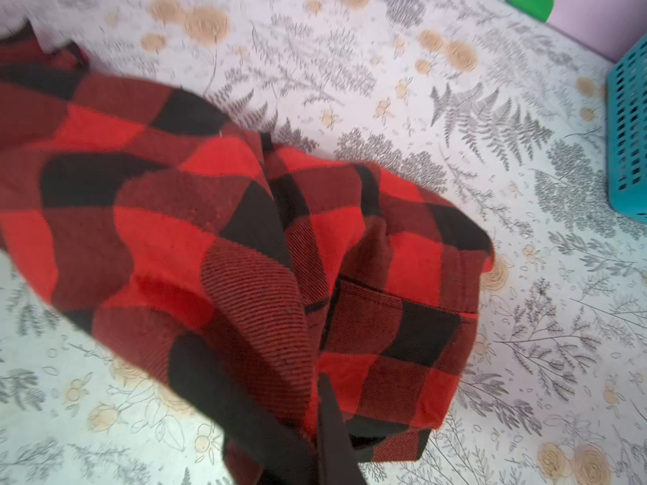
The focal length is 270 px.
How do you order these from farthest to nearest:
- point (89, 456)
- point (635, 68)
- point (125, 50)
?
point (635, 68) → point (125, 50) → point (89, 456)

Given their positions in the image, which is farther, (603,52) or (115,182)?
(603,52)

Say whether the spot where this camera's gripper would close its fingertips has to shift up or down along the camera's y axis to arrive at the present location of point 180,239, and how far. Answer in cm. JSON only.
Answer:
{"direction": "up", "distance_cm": 5.0}

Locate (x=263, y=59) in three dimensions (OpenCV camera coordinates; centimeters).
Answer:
(-6.3, -17.9, 27.8)

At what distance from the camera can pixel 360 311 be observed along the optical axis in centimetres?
18.2

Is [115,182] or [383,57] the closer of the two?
[115,182]

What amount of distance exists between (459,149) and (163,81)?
30.9 centimetres

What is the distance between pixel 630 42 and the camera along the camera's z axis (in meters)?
0.383

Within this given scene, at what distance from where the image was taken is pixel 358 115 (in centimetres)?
28.7

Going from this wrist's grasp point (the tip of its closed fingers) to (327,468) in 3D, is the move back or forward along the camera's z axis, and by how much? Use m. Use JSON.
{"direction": "back", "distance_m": 0.036}

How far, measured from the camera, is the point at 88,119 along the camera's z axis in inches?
6.76

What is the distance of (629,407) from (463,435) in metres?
0.180

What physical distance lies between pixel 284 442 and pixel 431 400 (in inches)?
6.30

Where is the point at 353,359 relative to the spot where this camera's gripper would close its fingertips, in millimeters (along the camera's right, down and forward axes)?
(24, 23, 86)

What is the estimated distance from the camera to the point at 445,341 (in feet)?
0.637

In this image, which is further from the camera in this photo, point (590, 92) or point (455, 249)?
point (590, 92)

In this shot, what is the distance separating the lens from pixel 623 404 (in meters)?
0.278

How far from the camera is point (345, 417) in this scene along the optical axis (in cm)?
17.8

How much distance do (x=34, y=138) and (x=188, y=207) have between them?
0.422ft

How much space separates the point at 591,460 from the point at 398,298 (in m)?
0.252

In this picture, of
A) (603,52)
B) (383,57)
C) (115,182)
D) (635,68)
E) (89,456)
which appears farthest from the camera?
(603,52)

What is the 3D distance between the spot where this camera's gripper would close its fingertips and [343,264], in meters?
0.099

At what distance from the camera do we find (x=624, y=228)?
0.326 metres

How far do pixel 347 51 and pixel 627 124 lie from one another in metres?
0.330

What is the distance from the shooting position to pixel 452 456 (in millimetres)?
236

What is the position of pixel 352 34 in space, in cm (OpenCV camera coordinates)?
(3.2, -22.3, 30.8)

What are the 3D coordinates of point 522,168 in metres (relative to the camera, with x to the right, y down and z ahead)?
(0.223, -0.079, 0.316)
